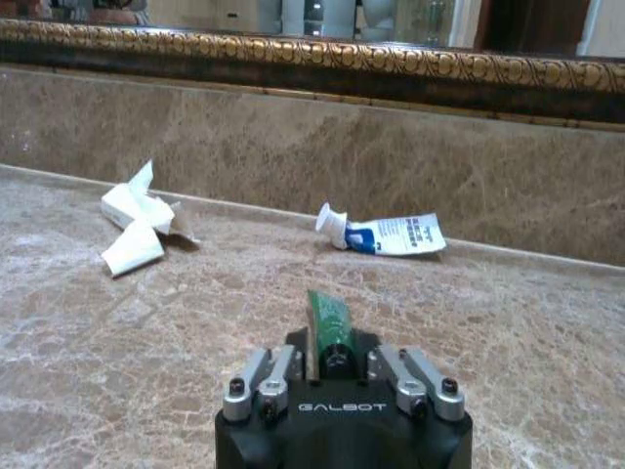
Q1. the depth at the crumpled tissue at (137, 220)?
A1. Approx. 34.2 cm.

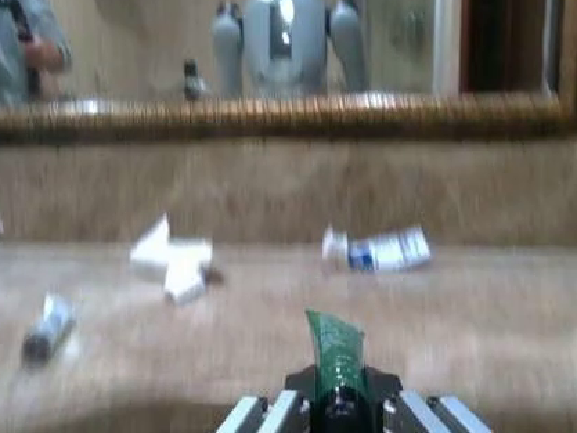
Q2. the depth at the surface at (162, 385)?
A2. Approx. 39.3 cm.

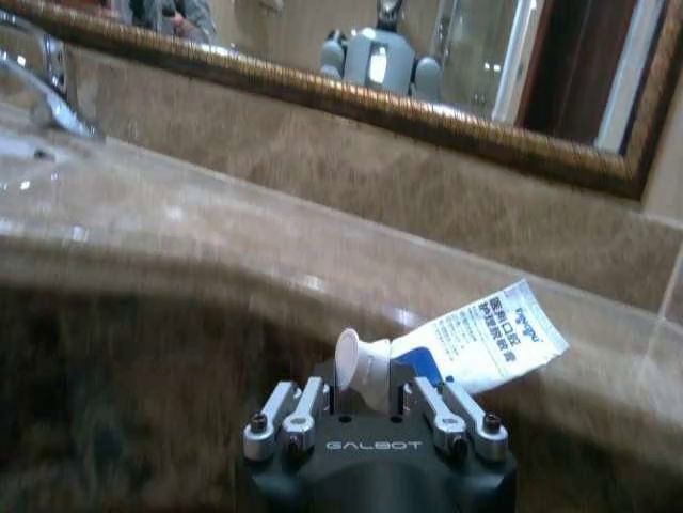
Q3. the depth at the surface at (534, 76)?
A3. Approx. 128.1 cm.

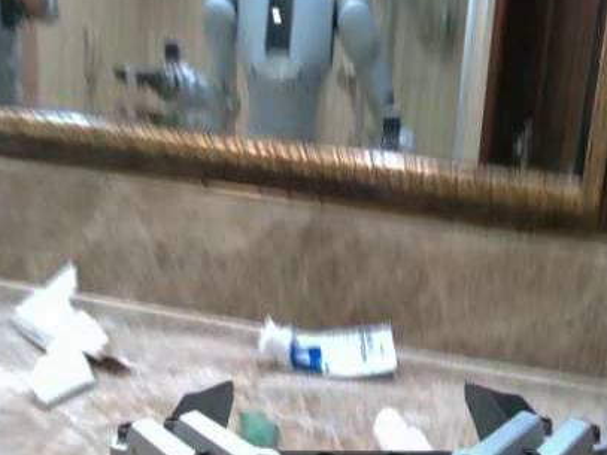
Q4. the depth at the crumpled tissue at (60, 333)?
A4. Approx. 50.6 cm.

